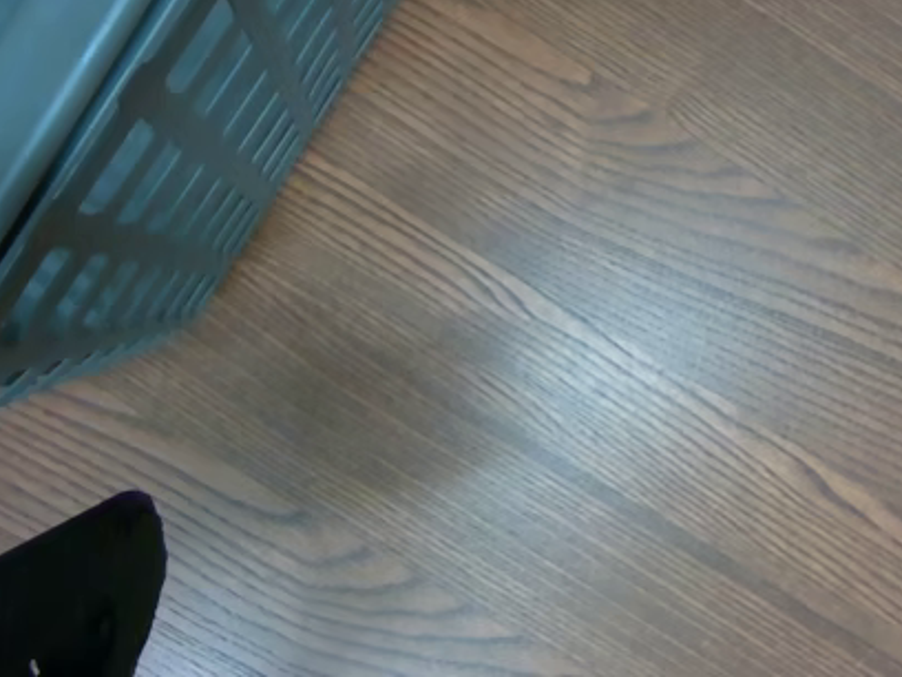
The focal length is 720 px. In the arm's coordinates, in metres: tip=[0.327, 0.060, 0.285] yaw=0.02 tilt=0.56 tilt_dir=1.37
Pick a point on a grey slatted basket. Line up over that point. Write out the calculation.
Grey slatted basket: at (133, 202)
Spot straight below the gripper: (447, 394)
Error right in the image ≈ -0.091 m
Error up in the image ≈ 0.062 m
Image right, in the arm's axes = (cos(yaw), sin(yaw)) = (cos(0.02), sin(0.02)) = (1.000, 0.020)
Image up, in the arm's axes = (-sin(yaw), cos(yaw)) = (-0.020, 1.000)
Move = error right · image right + error up · image up = -0.091 · (1.000, 0.020) + 0.062 · (-0.020, 1.000) = (-0.092, 0.060) m
Goal = tip + move = (0.327, 0.060) + (-0.092, 0.060) = (0.235, 0.120) m
Distance to move = √((-0.092)² + 0.060²) = 0.110 m
Lined up to begin with (within 0.02 m)? 0.110 ≥ 0.02, so no
